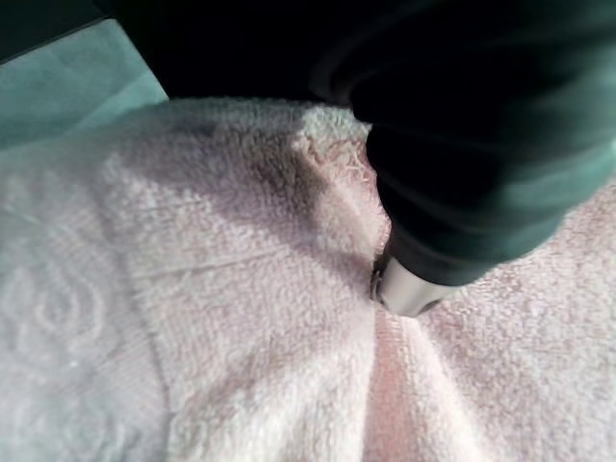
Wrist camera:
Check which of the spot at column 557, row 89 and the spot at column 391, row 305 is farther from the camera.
spot at column 391, row 305

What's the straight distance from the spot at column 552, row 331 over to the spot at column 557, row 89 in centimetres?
8.9

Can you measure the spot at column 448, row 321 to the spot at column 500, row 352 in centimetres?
1.9

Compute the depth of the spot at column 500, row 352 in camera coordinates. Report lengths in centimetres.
9.9

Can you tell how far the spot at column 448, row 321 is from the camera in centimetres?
9.9

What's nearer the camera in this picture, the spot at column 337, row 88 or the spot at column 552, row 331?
spot at column 337, row 88

